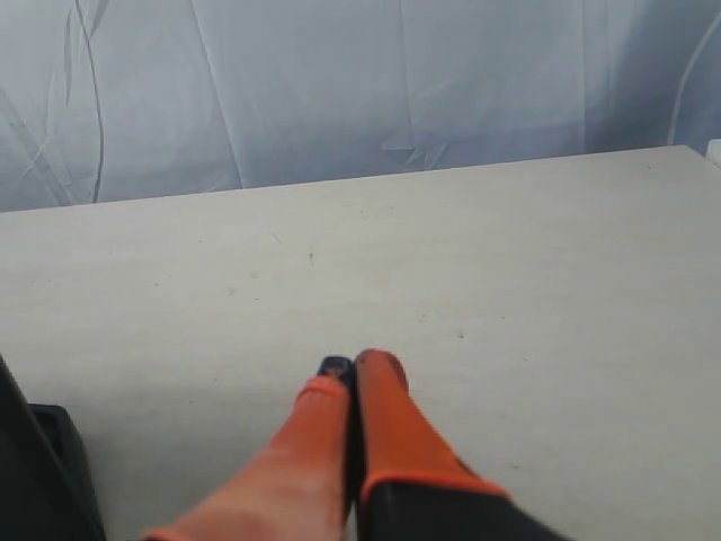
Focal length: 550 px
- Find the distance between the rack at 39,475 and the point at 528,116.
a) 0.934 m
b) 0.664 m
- b
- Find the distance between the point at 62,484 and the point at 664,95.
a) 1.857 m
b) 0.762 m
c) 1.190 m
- b
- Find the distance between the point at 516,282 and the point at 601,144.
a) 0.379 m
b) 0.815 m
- a
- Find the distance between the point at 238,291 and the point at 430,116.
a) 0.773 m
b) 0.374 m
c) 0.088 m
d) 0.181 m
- b
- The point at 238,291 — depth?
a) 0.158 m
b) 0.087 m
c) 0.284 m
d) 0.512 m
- d
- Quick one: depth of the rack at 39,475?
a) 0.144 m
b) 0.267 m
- b
